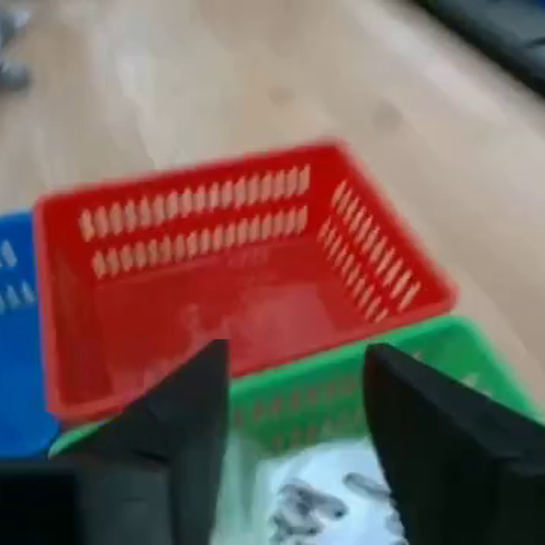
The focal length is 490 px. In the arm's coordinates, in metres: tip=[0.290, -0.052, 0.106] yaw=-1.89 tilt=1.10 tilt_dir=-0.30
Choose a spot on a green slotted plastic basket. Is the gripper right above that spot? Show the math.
Green slotted plastic basket: at (295, 403)
Where the gripper would land: (283, 513)
Offset right in the picture ≈ 0.004 m
Offset up in the picture ≈ 0.026 m
Picture right, in the arm's axes = (cos(yaw), sin(yaw)) = (cos(-1.89), sin(-1.89)) = (-0.314, -0.949)
Picture up, in the arm's axes = (-sin(yaw), cos(yaw)) = (0.949, -0.314)
Move = offset right * picture right + offset up * picture up = 0.004 * (-0.314, -0.949) + 0.026 * (0.949, -0.314) = (0.023, -0.012) m
Goal = tip + move = (0.290, -0.052) + (0.023, -0.012) = (0.313, -0.064) m
Length of the move = sqrt(0.023^2 + (-0.012)^2) = 0.026 m
Lined up (within 0.02 m)? 0.026 >= 0.02, so no
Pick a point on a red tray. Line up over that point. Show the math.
Red tray: at (252, 250)
Where the gripper would land: (283, 513)
Offset right in the picture ≈ -0.012 m
Offset up in the picture ≈ 0.134 m
Picture right, in the arm's axes = (cos(yaw), sin(yaw)) = (cos(-1.89), sin(-1.89)) = (-0.314, -0.949)
Picture up, in the arm's axes = (-sin(yaw), cos(yaw)) = (0.949, -0.314)
Move = offset right * picture right + offset up * picture up = -0.012 * (-0.314, -0.949) + 0.134 * (0.949, -0.314) = (0.131, -0.031) m
Goal = tip + move = (0.290, -0.052) + (0.131, -0.031) = (0.421, -0.083) m
Length of the move = sqrt(0.131^2 + (-0.031)^2) = 0.135 m
Lined up already (within 0.02 m)? 0.135 >= 0.02, so no
